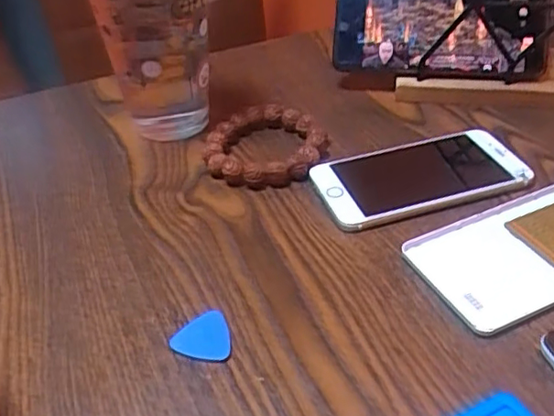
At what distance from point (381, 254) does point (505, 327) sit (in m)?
0.078

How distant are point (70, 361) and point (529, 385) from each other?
0.218m

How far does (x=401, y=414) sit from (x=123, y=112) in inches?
12.97

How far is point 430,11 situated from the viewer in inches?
18.29

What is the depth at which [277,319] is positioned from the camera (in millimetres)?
304

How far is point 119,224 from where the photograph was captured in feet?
1.204

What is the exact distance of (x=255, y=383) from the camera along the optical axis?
27.6cm

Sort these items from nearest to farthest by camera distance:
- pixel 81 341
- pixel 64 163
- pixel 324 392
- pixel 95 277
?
pixel 324 392 → pixel 81 341 → pixel 95 277 → pixel 64 163

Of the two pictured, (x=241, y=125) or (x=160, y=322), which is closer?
(x=160, y=322)

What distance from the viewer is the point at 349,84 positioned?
1.605 feet

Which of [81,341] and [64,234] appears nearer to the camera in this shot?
[81,341]

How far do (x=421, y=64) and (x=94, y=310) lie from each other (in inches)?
12.09

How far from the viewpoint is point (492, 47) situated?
458 mm

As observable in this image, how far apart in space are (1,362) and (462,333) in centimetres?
22.9

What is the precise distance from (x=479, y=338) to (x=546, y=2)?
0.288 m

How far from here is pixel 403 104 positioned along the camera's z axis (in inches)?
18.55

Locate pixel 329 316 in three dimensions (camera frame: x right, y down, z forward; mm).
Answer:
(27, 56, 306)

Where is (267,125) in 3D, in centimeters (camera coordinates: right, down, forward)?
(-0.7, -6.2, 44.4)

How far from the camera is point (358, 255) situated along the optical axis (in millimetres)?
340

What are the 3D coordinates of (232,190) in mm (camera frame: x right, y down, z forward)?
(-30, -12, 392)

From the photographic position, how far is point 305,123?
16.91 inches

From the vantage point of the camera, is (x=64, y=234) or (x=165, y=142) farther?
(x=165, y=142)

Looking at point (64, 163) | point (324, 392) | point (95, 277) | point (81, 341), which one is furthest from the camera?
point (64, 163)
